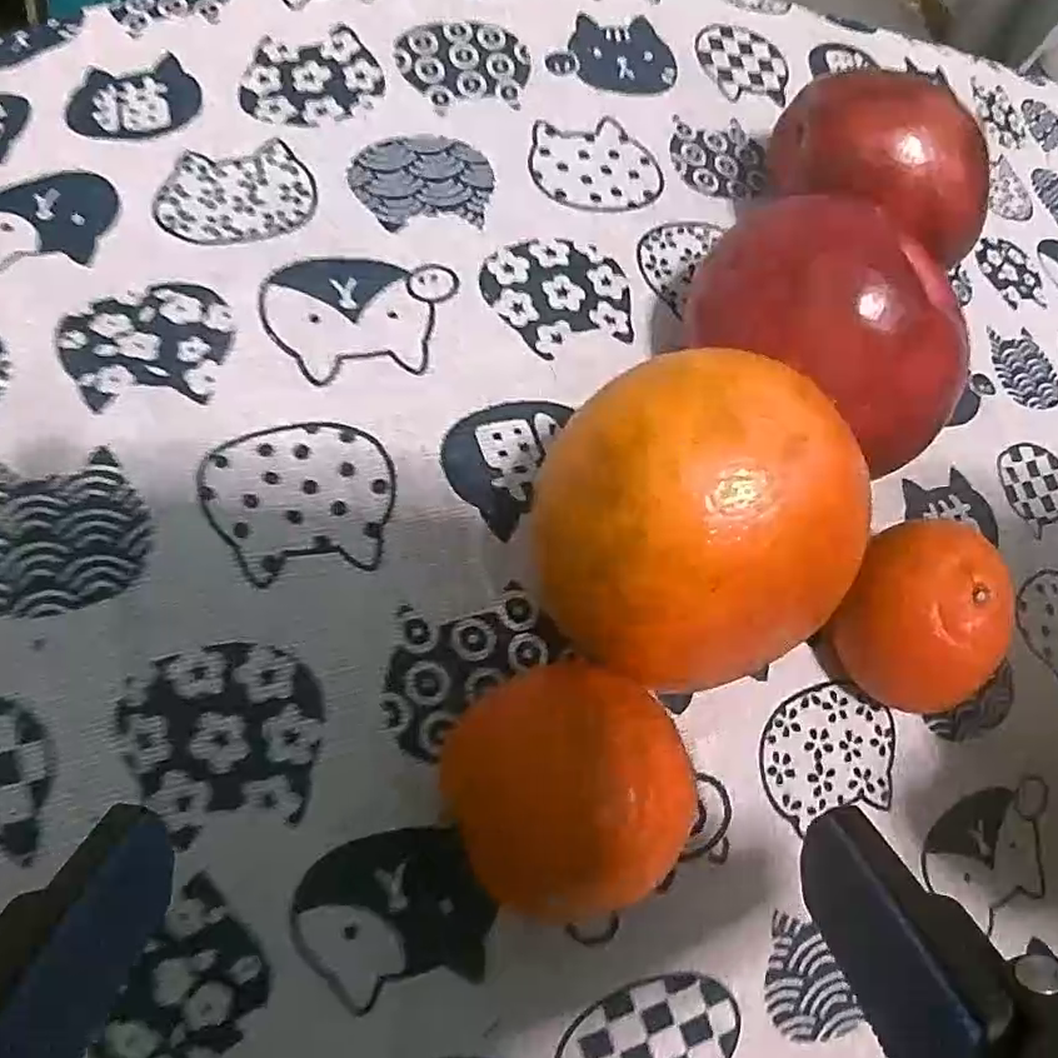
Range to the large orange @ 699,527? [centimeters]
11.2 centimeters
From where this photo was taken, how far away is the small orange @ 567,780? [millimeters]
112 millimeters
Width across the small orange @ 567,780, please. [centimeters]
3.8 centimeters
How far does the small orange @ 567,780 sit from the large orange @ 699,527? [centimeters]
4.3 centimeters
